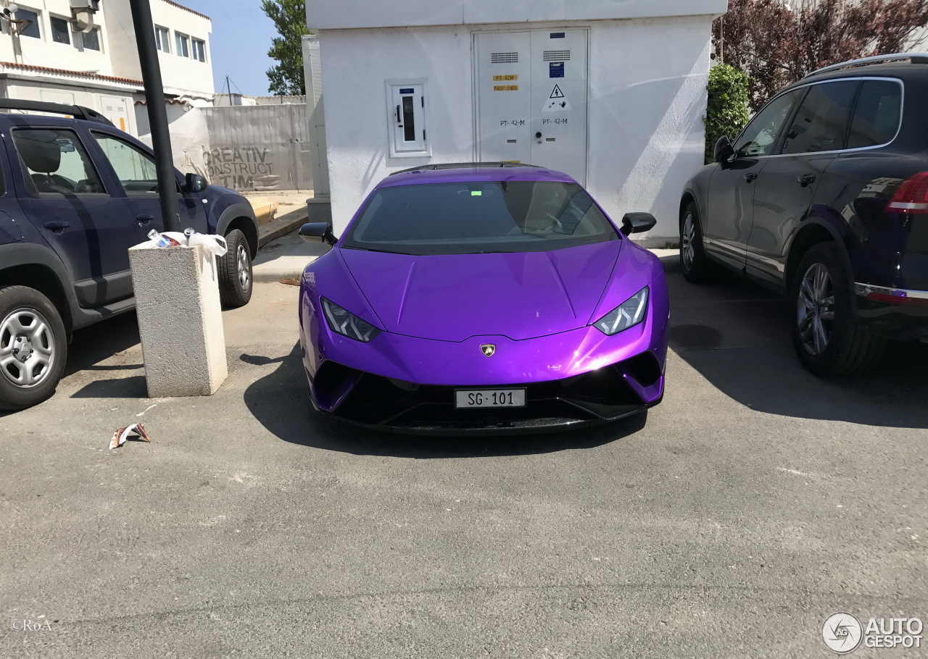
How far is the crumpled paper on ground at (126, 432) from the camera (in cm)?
412.9
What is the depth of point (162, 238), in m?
4.664
